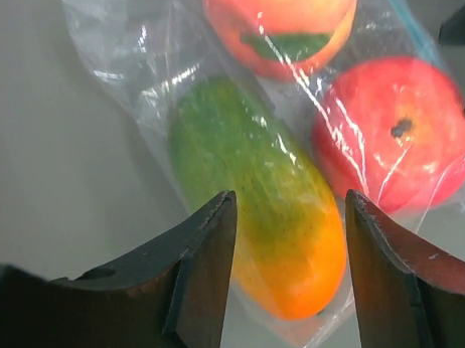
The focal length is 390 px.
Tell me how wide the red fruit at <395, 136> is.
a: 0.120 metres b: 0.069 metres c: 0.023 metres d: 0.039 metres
b: 0.069 metres
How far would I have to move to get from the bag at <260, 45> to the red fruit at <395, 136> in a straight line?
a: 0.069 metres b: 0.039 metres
a: 0.069 metres
